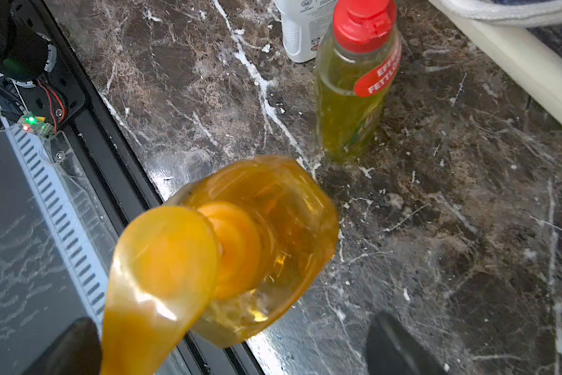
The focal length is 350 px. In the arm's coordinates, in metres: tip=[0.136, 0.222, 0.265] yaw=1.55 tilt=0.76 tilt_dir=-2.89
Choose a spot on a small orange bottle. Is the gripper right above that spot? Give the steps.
Small orange bottle: at (247, 227)
Where the gripper would land: (268, 300)
Offset right in the image ≈ -0.004 m
Offset up in the image ≈ 0.028 m
Image right, in the arm's axes = (cos(yaw), sin(yaw)) = (cos(1.55), sin(1.55)) = (0.021, 1.000)
Image up, in the arm's axes = (-sin(yaw), cos(yaw)) = (-1.000, 0.021)
Move = offset right * image right + offset up * image up = -0.004 * (0.021, 1.000) + 0.028 * (-1.000, 0.021) = (-0.028, -0.003) m
New position = tip + move = (0.136, 0.222) + (-0.028, -0.003) = (0.108, 0.219) m
Length of the move = sqrt((-0.028)^2 + (-0.003)^2) = 0.028 m
Lined up (within 0.02 m)? 0.028 >= 0.02, so no
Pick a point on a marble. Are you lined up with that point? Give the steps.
Marble: at (555, 273)
Where the gripper would land: (268, 300)
Offset right in the image ≈ 0.205 m
Offset up in the image ≈ -0.001 m
Image right, in the arm's axes = (cos(yaw), sin(yaw)) = (cos(1.55), sin(1.55)) = (0.021, 1.000)
Image up, in the arm's axes = (-sin(yaw), cos(yaw)) = (-1.000, 0.021)
Move = offset right * image right + offset up * image up = 0.205 * (0.021, 1.000) + (-0.001) * (-1.000, 0.021) = (0.005, 0.205) m
New position = tip + move = (0.136, 0.222) + (0.005, 0.205) = (0.141, 0.427) m
Length of the move = sqrt(0.005^2 + 0.205^2) = 0.205 m
Lined up (within 0.02 m)? 0.205 >= 0.02, so no
